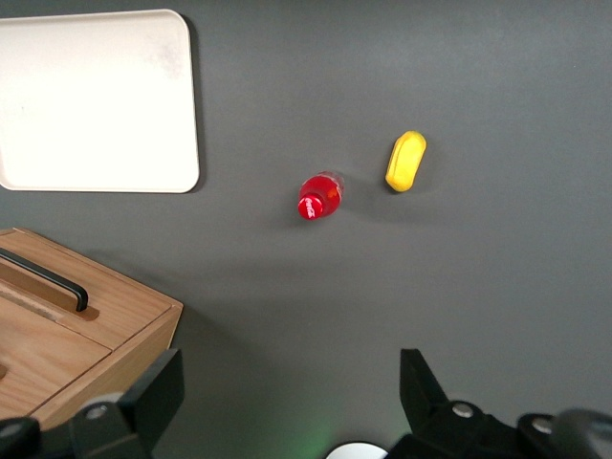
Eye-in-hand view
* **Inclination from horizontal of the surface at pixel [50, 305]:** 83 deg
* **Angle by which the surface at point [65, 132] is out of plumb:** 90 deg
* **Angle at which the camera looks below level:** 74 deg
